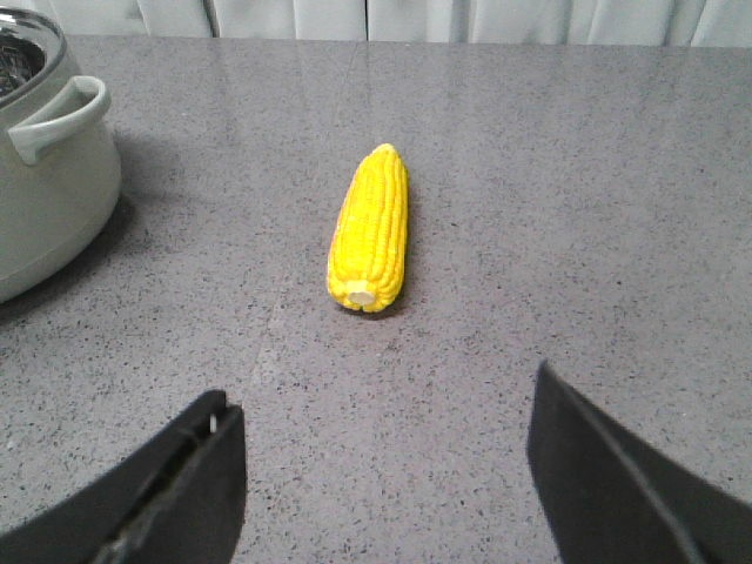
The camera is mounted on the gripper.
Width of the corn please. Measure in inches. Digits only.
1.9
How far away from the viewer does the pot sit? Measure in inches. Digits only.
14.6
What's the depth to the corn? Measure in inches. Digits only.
14.6
